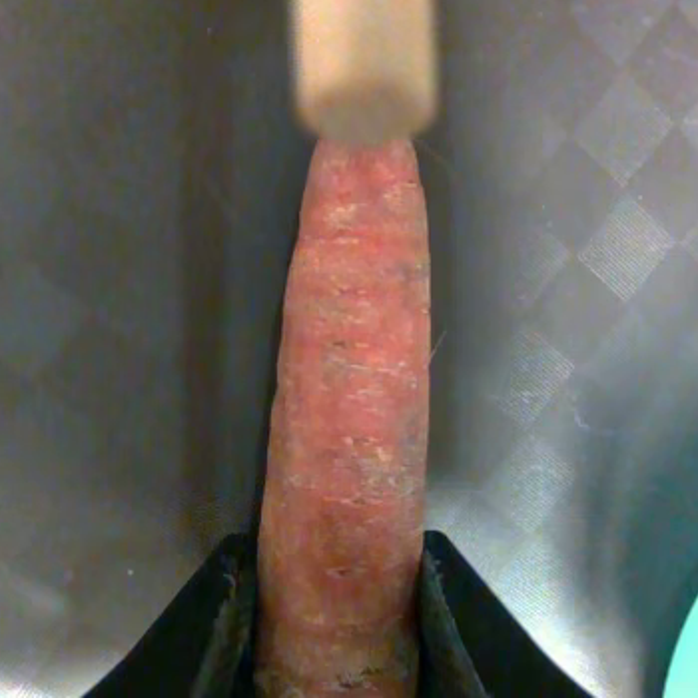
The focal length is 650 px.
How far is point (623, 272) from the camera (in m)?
0.099
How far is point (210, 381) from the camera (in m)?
0.091
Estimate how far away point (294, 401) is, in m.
0.081
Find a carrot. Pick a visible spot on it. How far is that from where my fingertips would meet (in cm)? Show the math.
Where the fingertips would meet: at (318, 569), depth ~ 9.5 cm
Carrot: at (344, 505), depth ~ 7.8 cm
Forward = object depth - fingertip depth = 7.8 - 9.5 = -1.7 cm
Right of the fingertips ~ 0.3 cm
Down from the fingertips ~ -1.4 cm
Total distance = sqrt(forward**2 + right**2 + down**2) = sqrt((-1.7)**2 + 0.3**2 + (-1.4)**2) = 2.2 cm
